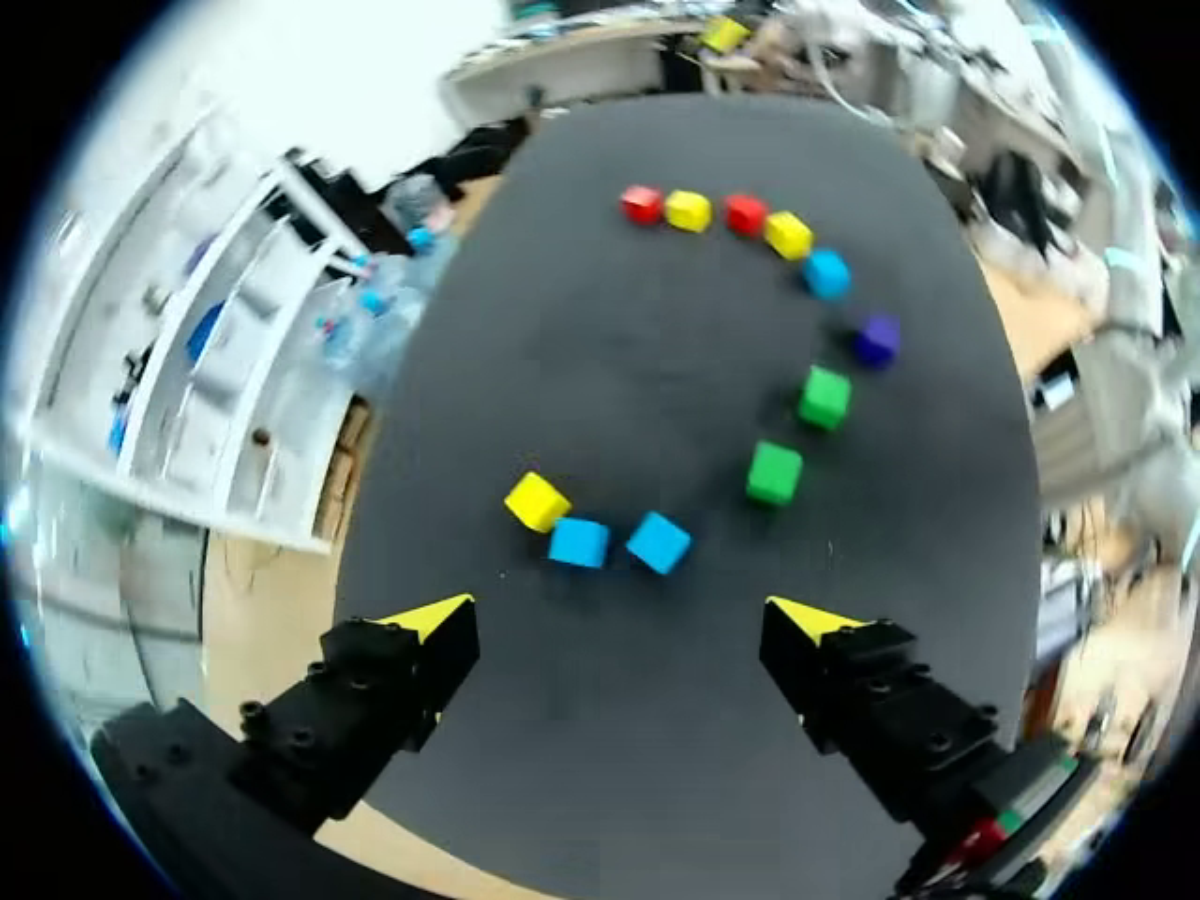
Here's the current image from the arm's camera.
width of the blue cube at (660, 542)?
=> Roughly 33 mm.
